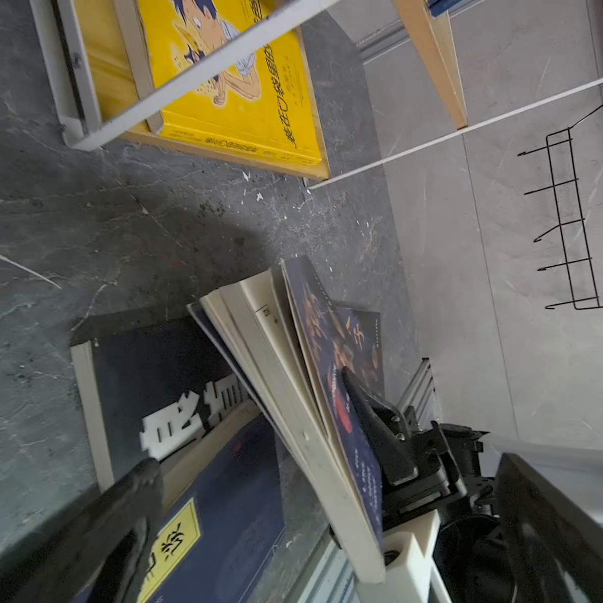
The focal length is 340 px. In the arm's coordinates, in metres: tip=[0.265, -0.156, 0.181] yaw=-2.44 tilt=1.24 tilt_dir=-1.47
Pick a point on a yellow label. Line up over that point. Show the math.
Yellow label: at (179, 536)
Where the gripper would land: (54, 468)
Gap right in the image: about 0.064 m
Gap up in the image: about -0.034 m
Image right, in the arm's axes = (cos(yaw), sin(yaw)) = (cos(-2.44), sin(-2.44)) = (-0.764, -0.645)
Image up, in the arm's axes = (-sin(yaw), cos(yaw)) = (0.645, -0.764)
Move = gap right * image right + gap up * image up = 0.064 * (-0.764, -0.645) + (-0.034) * (0.645, -0.764) = (-0.071, -0.015) m
Target = tip + move = (0.265, -0.156) + (-0.071, -0.015) = (0.194, -0.171) m
Distance to move = sqrt((-0.071)^2 + (-0.015)^2) = 0.073 m
Lined up before moving (within 0.02 m)? 0.073 >= 0.02, so no
